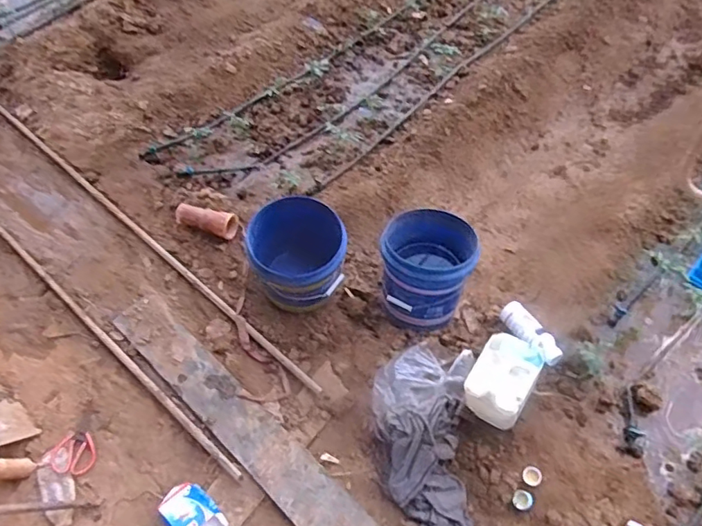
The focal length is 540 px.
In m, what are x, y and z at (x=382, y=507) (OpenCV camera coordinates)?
(0.081, 0.617, 1.350)

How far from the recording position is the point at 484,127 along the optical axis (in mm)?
2058

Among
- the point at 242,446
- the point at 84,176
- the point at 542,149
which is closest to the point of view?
the point at 242,446

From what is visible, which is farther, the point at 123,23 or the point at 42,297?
the point at 123,23

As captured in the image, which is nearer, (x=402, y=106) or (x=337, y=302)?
(x=337, y=302)

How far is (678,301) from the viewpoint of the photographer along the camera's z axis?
1.623 m

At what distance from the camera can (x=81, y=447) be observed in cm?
142.1

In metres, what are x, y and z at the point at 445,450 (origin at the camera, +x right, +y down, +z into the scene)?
(0.242, 0.483, 1.376)

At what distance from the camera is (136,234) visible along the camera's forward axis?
178.7 centimetres

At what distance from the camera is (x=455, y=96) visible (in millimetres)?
2109

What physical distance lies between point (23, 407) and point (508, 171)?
1733 millimetres

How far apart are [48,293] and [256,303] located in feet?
2.033

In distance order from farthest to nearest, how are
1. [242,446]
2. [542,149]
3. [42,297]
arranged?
[542,149], [42,297], [242,446]

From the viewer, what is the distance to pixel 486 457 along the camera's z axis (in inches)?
54.04

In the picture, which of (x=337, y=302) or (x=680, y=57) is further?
(x=680, y=57)

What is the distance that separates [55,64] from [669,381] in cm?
236.7

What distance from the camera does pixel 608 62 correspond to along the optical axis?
2.345 metres

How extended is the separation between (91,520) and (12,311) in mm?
660

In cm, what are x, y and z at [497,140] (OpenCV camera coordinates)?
(55.8, -46.7, 207.6)

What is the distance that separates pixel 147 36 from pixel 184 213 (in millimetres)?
1081

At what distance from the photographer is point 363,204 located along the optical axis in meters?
1.796

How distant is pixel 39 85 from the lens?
6.894ft

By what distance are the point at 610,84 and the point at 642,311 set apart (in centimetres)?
115.8
